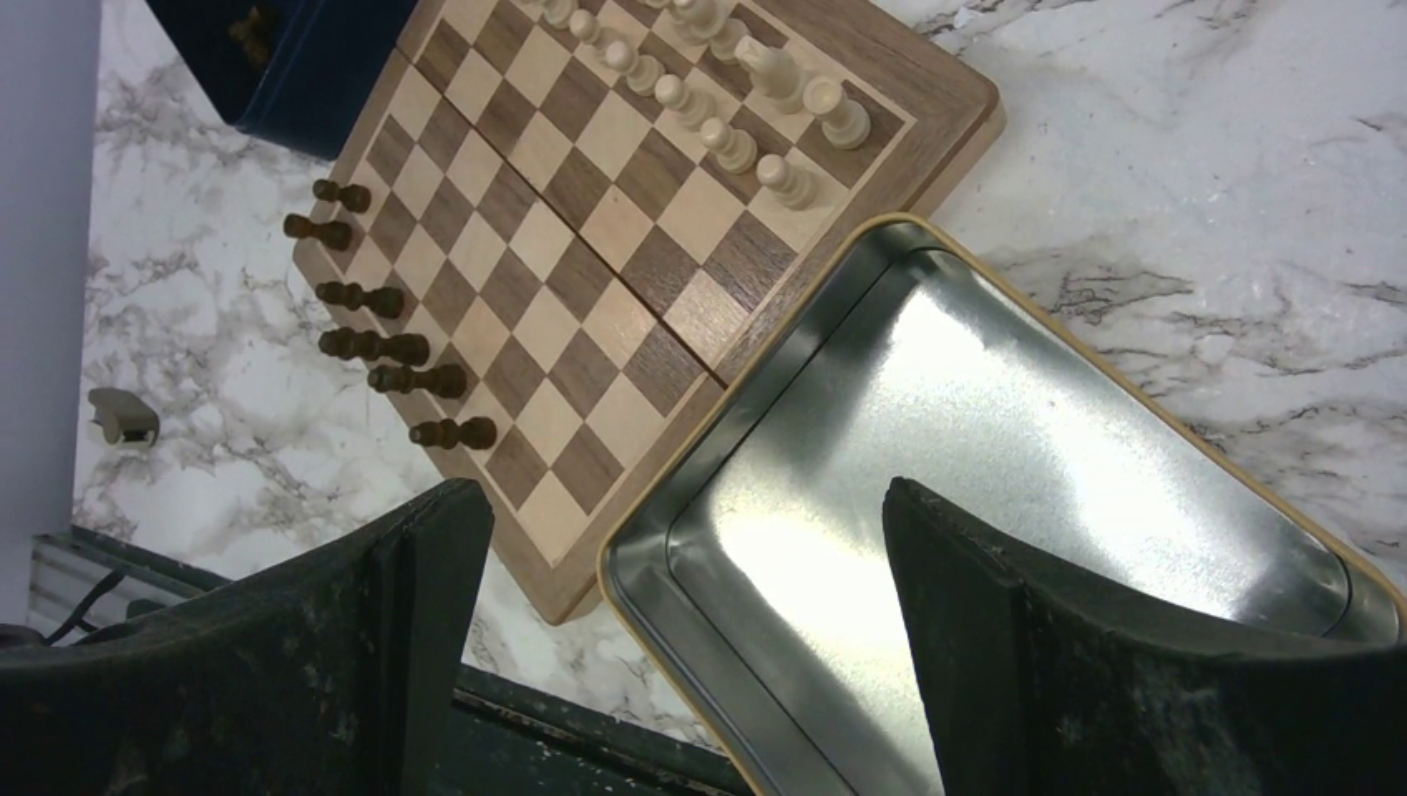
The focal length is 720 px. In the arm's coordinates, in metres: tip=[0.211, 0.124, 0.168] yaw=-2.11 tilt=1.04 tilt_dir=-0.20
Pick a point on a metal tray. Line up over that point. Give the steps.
Metal tray: pixel (921, 380)
Spot straight below the gripper: (888, 474)
Error right in the picture ≈ 0.016 m
Error up in the picture ≈ 0.036 m
Picture right, in the arm's axes = (cos(yaw), sin(yaw)) = (cos(-2.11), sin(-2.11)) = (-0.513, -0.858)
Picture up, in the arm's axes = (-sin(yaw), cos(yaw)) = (0.858, -0.513)
Move = error right × picture right + error up × picture up = 0.016 × (-0.513, -0.858) + 0.036 × (0.858, -0.513) = (0.023, -0.032) m
Target = tip + move = (0.211, 0.124) + (0.023, -0.032) = (0.234, 0.092) m
Length of the move = √(0.023² + (-0.032)²) = 0.039 m
Lined up before moving (within 0.02 m)? 0.039 ≥ 0.02, so no
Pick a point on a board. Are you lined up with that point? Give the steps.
Board: pixel (603, 266)
Spot straight below the gripper: (888, 474)
Error right in the picture ≈ -0.116 m
Error up in the picture ≈ 0.093 m
Picture right, in the arm's axes = (cos(yaw), sin(yaw)) = (cos(-2.11), sin(-2.11)) = (-0.513, -0.858)
Picture up, in the arm's axes = (-sin(yaw), cos(yaw)) = (0.858, -0.513)
Move = error right × picture right + error up × picture up = -0.116 × (-0.513, -0.858) + 0.093 × (0.858, -0.513) = (0.139, 0.052) m
Target = tip + move = (0.211, 0.124) + (0.139, 0.052) = (0.350, 0.176) m
Length of the move = √(0.139² + 0.052²) = 0.148 m
Lined up (within 0.02 m)? 0.148 ≥ 0.02, so no
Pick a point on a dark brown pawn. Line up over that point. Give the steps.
Dark brown pawn: pixel (301, 228)
Spot straight below the gripper: (888, 474)
Error right in the picture ≈ -0.297 m
Error up in the picture ≈ 0.132 m
Picture right, in the arm's axes = (cos(yaw), sin(yaw)) = (cos(-2.11), sin(-2.11)) = (-0.513, -0.858)
Picture up, in the arm's axes = (-sin(yaw), cos(yaw)) = (0.858, -0.513)
Move = error right × picture right + error up × picture up = -0.297 × (-0.513, -0.858) + 0.132 × (0.858, -0.513) = (0.266, 0.187) m
Target = tip + move = (0.211, 0.124) + (0.266, 0.187) = (0.477, 0.311) m
Length of the move = √(0.266² + 0.187²) = 0.325 m
Lined up before moving (within 0.02 m)? 0.325 ≥ 0.02, so no
